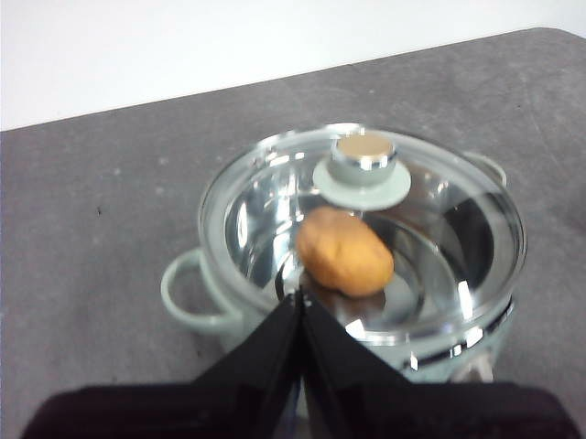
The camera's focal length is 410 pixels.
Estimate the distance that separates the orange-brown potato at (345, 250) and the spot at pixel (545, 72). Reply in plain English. I'd say 70.9 cm.
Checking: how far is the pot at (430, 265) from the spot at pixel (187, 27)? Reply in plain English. Somewhere around 58.0 cm.
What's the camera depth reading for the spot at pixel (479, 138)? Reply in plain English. Close to 62.9 cm.
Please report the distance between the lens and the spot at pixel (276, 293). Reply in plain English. It's roughly 37.7 cm from the lens.
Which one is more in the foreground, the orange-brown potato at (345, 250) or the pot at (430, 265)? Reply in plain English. That would be the orange-brown potato.
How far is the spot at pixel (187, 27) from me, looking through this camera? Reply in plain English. I'd say 71.0 cm.
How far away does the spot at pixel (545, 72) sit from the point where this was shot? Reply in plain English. About 78.7 cm from the camera.
